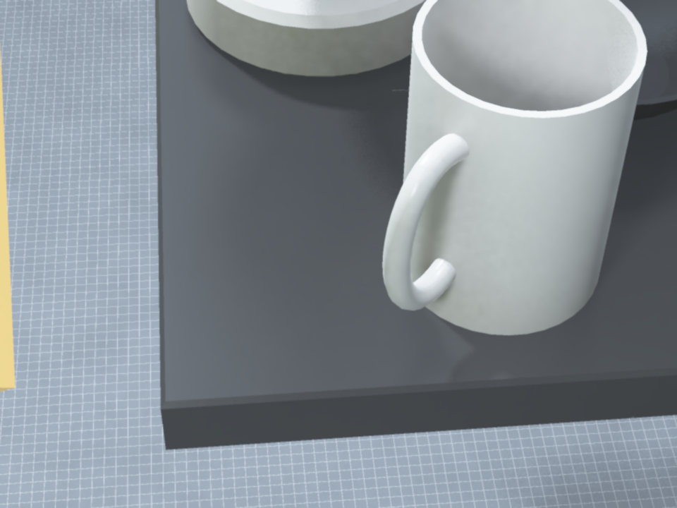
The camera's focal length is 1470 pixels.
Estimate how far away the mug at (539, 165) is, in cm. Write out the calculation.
Real span ≈ 7.8 cm
Edges: (405, 147), (620, 176)
Span in the image = √((620 - 405)² + (176 - 147)²) = 217 px
Distance = focal length × real span / span in the image = 1470 × 7.8 / 217 = 52.8 cm
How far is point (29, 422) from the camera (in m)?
1.394
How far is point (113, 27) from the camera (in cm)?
179.4
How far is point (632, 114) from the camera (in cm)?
51.3
